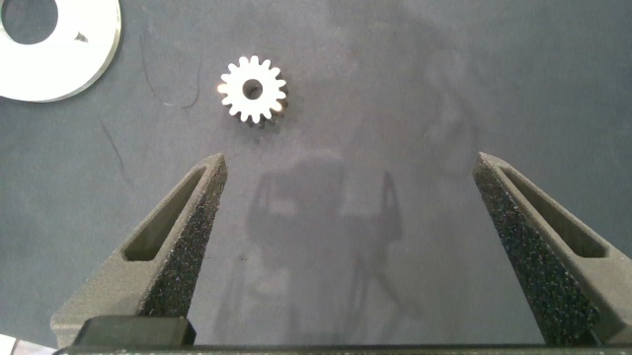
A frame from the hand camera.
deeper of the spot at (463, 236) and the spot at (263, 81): The spot at (463, 236).
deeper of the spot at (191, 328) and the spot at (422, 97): The spot at (422, 97).
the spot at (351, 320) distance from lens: 28 centimetres.
